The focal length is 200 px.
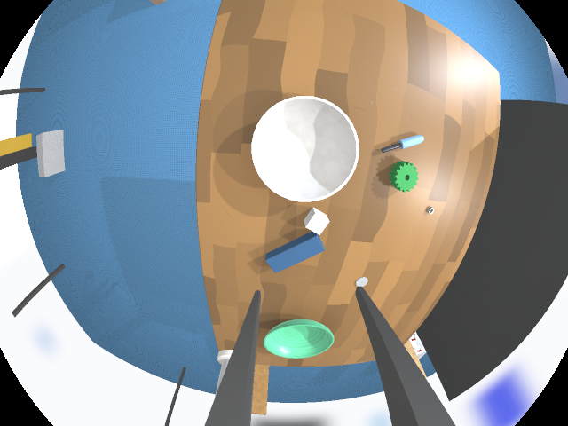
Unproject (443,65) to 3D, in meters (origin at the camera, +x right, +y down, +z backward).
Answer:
(0.238, -0.221, -0.161)

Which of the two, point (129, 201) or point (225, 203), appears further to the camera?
point (129, 201)

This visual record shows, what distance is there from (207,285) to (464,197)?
1.553ft

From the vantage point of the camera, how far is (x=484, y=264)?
1.024 feet

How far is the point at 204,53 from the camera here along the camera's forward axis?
0.778 meters

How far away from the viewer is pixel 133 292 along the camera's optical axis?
4.772 feet

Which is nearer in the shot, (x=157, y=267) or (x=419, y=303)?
(x=419, y=303)

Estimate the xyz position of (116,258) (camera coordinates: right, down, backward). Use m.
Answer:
(-1.543, 0.422, -1.303)

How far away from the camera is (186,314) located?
151.2cm

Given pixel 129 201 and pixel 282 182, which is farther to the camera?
pixel 129 201

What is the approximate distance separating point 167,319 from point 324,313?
2.014m

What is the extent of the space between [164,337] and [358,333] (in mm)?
2488

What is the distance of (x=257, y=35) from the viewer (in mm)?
165

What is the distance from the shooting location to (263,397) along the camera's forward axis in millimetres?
1378

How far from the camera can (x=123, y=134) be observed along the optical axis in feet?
3.039

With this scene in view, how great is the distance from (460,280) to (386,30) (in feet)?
2.093

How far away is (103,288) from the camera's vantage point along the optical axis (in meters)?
1.498
